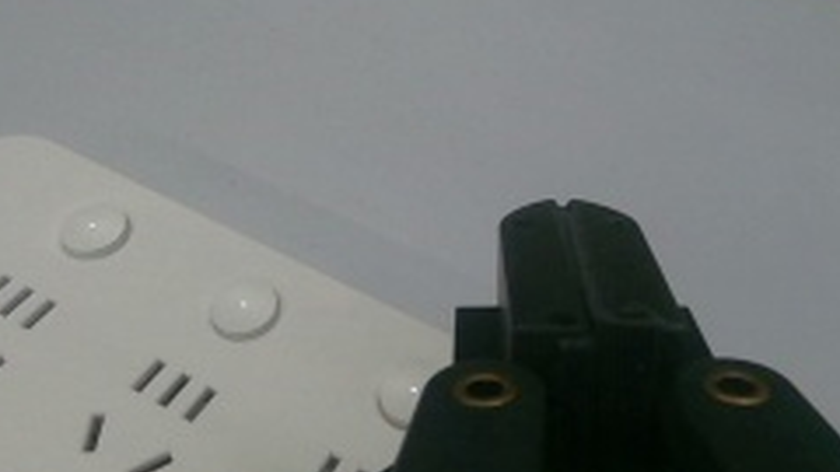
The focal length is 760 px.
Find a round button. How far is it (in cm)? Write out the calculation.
Location: (246, 309)
Edge pixels: (213, 326), (279, 294)
Size in pixels = √((279 − 213)² + (326 − 294)²) = 73 px
Physical size ≈ 1.5 cm
Distance from the camera = focal length × physical size / size in pixels = 760 × 1.5 / 73 = 15.6 cm
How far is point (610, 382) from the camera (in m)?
0.077
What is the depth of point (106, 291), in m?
0.163
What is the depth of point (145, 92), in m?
0.248
